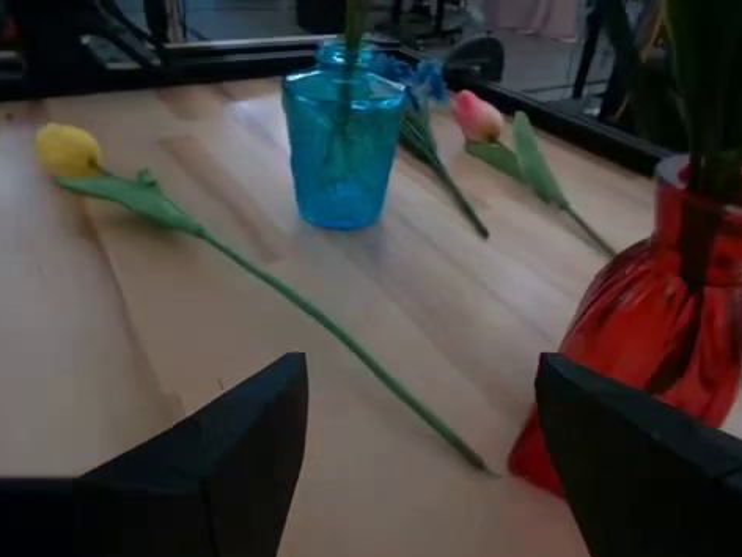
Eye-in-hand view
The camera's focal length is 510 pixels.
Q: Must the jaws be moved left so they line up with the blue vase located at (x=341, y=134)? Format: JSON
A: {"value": true}
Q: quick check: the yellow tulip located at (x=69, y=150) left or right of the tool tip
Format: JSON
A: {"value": "left"}
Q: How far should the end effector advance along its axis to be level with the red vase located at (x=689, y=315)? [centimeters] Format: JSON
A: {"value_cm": 3.1}
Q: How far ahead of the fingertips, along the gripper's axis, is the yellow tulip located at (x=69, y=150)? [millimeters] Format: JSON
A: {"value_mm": 224}
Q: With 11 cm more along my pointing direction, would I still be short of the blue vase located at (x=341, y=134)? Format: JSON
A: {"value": true}
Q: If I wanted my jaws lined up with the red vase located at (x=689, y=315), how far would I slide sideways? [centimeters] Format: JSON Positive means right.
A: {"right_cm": 7.4}
